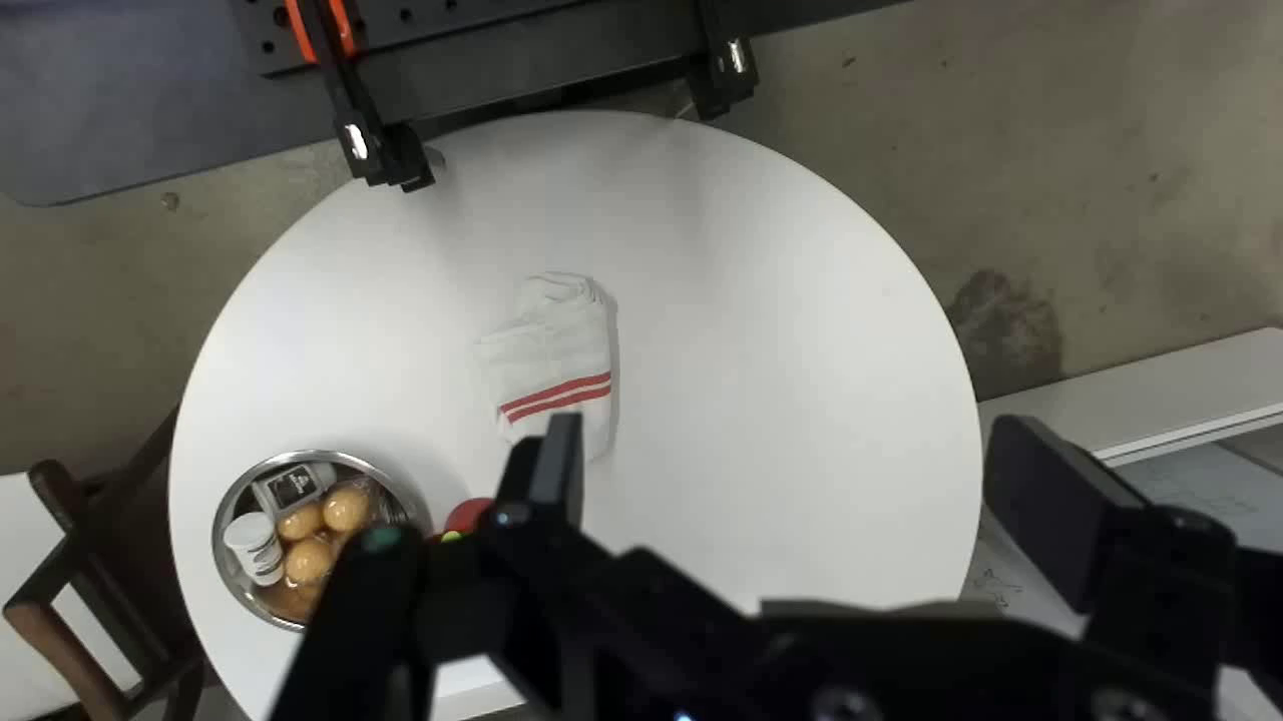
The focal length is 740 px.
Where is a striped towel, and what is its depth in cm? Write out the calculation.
Position in the image: (550, 366)
Edges: (479, 367), (618, 367)
Apparent size = 618 - 479 = 139 px
Actual size ≈ 14.3 cm
Distance from the camera = focal length * actual size / apparent size = 740 * 14.3 / 139 = 76.1 cm
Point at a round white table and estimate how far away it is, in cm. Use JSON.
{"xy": [763, 349], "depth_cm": 79.2}
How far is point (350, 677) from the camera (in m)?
0.083
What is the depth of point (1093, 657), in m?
0.079
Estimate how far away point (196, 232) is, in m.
1.484
